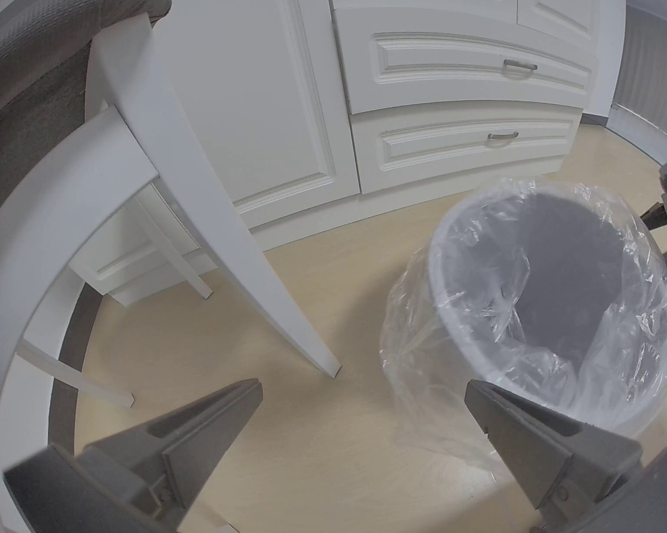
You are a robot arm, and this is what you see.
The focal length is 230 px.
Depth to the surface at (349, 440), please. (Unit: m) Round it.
0.27 meters
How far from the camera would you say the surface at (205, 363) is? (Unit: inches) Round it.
16 inches
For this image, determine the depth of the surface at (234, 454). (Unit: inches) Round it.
11 inches
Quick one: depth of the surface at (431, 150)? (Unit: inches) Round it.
18 inches
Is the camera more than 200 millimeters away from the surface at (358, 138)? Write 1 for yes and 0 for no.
1
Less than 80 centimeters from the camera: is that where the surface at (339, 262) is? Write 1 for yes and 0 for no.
1
